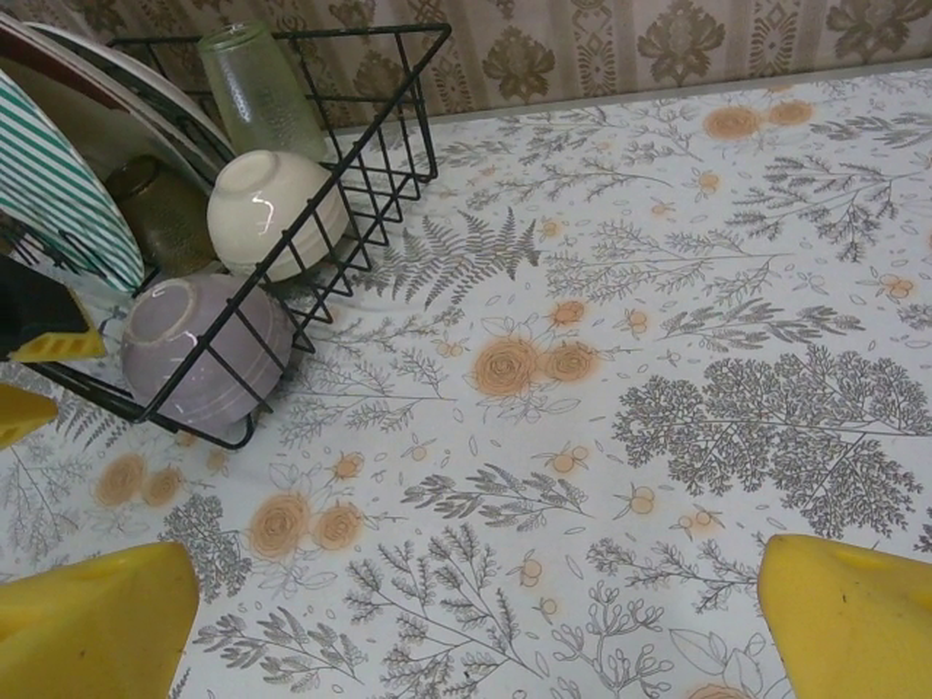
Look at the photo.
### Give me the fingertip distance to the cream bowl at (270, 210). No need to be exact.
My estimate: 0.38 m.

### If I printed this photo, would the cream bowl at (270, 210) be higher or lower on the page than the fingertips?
The cream bowl at (270, 210) is higher in the photo.

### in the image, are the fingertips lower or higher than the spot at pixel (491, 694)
The fingertips are higher in the image.

